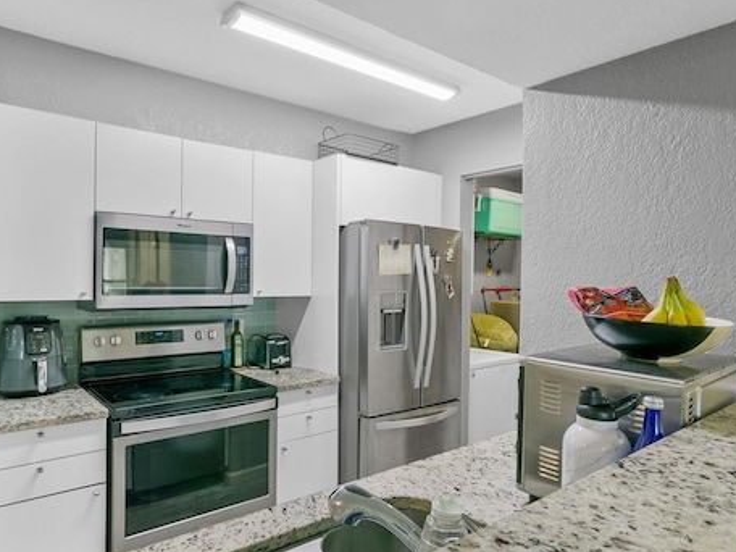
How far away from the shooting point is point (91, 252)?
2.19 meters

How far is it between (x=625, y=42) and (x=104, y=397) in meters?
2.30

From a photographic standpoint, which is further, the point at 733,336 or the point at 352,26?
the point at 352,26

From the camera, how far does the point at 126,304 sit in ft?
7.45

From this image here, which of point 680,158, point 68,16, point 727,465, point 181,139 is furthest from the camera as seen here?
point 181,139

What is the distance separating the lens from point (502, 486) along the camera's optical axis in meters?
1.21

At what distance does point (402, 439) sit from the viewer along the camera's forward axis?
9.67ft

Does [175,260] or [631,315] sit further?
[175,260]

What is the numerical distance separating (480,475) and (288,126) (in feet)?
8.62

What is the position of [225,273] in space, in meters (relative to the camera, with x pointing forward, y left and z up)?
(2.62, 0.77, 0.01)

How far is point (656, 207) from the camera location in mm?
1358

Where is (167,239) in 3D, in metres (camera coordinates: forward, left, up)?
(2.42, 1.00, 0.18)

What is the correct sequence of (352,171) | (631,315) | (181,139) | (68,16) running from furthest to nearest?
1. (352,171)
2. (181,139)
3. (68,16)
4. (631,315)

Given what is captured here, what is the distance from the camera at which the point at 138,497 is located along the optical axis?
209 centimetres

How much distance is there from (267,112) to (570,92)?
213cm

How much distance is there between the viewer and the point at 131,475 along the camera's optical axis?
81.3 inches

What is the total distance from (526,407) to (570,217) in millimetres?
635

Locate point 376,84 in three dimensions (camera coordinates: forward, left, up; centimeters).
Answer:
(298, -4, 112)

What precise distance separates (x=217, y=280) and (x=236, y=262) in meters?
0.14

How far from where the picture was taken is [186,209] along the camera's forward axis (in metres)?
2.51

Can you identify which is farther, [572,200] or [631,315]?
[572,200]

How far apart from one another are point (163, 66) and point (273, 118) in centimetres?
76

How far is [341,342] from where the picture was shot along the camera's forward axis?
2.92 metres
